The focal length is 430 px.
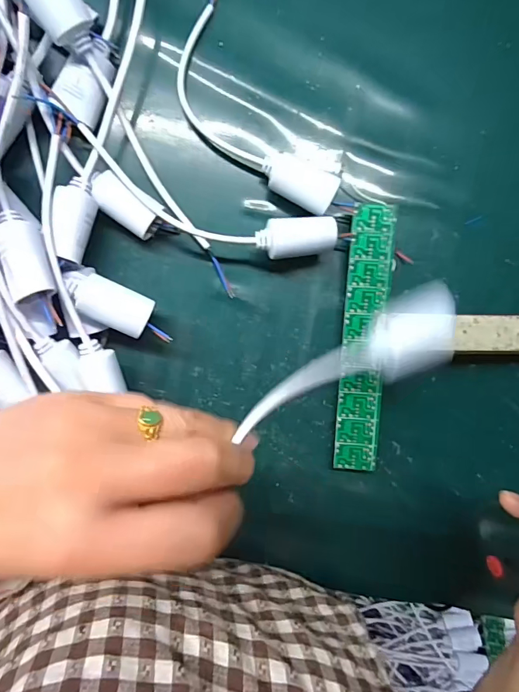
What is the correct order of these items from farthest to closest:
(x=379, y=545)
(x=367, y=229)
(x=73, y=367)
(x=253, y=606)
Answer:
(x=379, y=545), (x=367, y=229), (x=73, y=367), (x=253, y=606)

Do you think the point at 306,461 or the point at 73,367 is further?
the point at 306,461

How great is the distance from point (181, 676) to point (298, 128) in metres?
0.319

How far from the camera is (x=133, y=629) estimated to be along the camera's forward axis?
18.4 centimetres

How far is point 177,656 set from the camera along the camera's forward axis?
0.182 m

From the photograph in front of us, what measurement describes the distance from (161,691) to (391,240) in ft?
0.915

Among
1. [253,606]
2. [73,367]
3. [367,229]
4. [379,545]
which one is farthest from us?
[379,545]

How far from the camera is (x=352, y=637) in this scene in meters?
0.238

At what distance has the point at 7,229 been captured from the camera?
241mm

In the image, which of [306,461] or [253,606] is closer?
[253,606]

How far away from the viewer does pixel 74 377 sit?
0.875ft

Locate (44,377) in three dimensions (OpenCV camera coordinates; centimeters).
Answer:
(-13.5, 2.0, 26.7)

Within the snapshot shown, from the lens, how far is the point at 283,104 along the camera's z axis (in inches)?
11.79

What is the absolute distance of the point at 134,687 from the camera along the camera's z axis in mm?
164

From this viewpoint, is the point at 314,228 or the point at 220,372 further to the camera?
the point at 220,372

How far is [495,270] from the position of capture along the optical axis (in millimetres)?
319

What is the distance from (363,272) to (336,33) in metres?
0.168

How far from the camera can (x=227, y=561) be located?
306 mm

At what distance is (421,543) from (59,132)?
0.393 meters

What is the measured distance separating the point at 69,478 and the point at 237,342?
0.185 m

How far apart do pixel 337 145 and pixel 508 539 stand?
0.932ft

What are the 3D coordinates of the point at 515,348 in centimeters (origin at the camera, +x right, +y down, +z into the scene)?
(18.2, 0.2, 30.4)

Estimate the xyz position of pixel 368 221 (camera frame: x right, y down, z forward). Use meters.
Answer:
(0.076, -0.087, 0.298)
